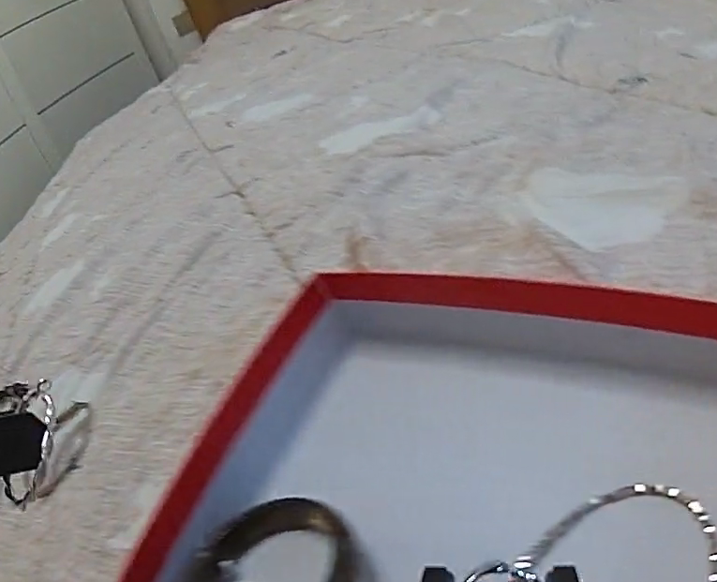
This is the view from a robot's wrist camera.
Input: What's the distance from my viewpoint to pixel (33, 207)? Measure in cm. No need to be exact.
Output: 110 cm.
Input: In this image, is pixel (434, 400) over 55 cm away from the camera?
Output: No.
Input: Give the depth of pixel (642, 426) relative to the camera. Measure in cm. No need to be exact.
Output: 18 cm.
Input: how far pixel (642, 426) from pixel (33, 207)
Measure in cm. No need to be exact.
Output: 126 cm.
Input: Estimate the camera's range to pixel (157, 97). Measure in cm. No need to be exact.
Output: 127 cm.
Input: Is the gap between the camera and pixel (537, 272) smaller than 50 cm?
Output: Yes.
